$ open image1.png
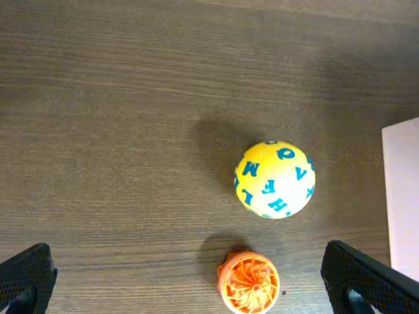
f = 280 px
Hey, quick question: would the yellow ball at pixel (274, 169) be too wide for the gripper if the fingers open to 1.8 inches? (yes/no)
yes
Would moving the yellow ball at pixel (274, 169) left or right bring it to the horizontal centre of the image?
left
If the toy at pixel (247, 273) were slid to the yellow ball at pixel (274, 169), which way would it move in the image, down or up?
up
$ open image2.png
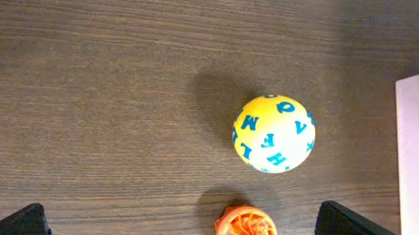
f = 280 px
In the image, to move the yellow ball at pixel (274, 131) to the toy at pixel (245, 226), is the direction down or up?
down
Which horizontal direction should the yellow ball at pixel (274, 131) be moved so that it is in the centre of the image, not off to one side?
left
